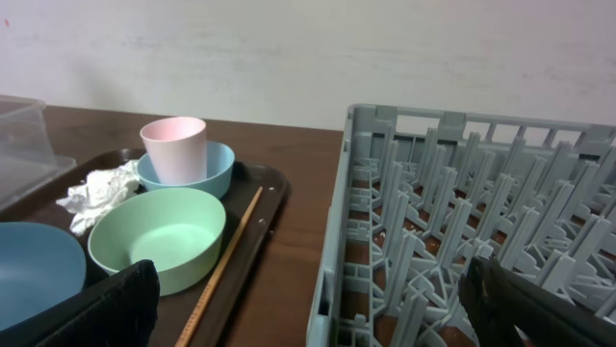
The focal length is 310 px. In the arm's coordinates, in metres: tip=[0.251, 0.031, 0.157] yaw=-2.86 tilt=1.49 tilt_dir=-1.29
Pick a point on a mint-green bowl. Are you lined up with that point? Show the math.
Mint-green bowl: pixel (164, 227)
Going straight down, the gripper lands: below the image
Error right in the image ≈ -0.153 m
Error up in the image ≈ 0.201 m
Image right, in the arm's axes = (cos(yaw), sin(yaw)) = (cos(-2.86), sin(-2.86)) = (-0.961, -0.278)
Image up, in the arm's axes = (-sin(yaw), cos(yaw)) = (0.278, -0.961)
Move = error right · image right + error up · image up = -0.153 · (-0.961, -0.278) + 0.201 · (0.278, -0.961) = (0.203, -0.151) m
Goal = tip + move = (0.251, 0.031) + (0.203, -0.151) = (0.454, -0.120) m
Length of the move = √(0.203² + (-0.151)²) = 0.253 m
Lined up (within 0.02 m)? 0.253 ≥ 0.02, so no
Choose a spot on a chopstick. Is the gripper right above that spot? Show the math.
Chopstick: pixel (191, 326)
Going straight down, the gripper lands: below the image
Error right in the image ≈ -0.091 m
Error up in the image ≈ 0.091 m
Image right, in the arm's axes = (cos(yaw), sin(yaw)) = (cos(-2.86), sin(-2.86)) = (-0.961, -0.278)
Image up, in the arm's axes = (-sin(yaw), cos(yaw)) = (0.278, -0.961)
Move = error right · image right + error up · image up = -0.091 · (-0.961, -0.278) + 0.091 · (0.278, -0.961) = (0.113, -0.062) m
Goal = tip + move = (0.251, 0.031) + (0.113, -0.062) = (0.364, -0.031) m
Length of the move = √(0.113² + (-0.062)²) = 0.129 m
Lined up (within 0.02 m)? 0.129 ≥ 0.02, so no
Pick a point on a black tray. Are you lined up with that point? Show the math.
Black tray: pixel (35, 208)
Going straight down, the gripper lands: below the image
Error right in the image ≈ -0.328 m
Error up in the image ≈ 0.238 m
Image right, in the arm's axes = (cos(yaw), sin(yaw)) = (cos(-2.86), sin(-2.86)) = (-0.961, -0.278)
Image up, in the arm's axes = (-sin(yaw), cos(yaw)) = (0.278, -0.961)
Move = error right · image right + error up · image up = -0.328 · (-0.961, -0.278) + 0.238 · (0.278, -0.961) = (0.381, -0.138) m
Goal = tip + move = (0.251, 0.031) + (0.381, -0.138) = (0.632, -0.107) m
Length of the move = √(0.381² + (-0.138)²) = 0.405 m
Lined up (within 0.02 m)? 0.405 ≥ 0.02, so no
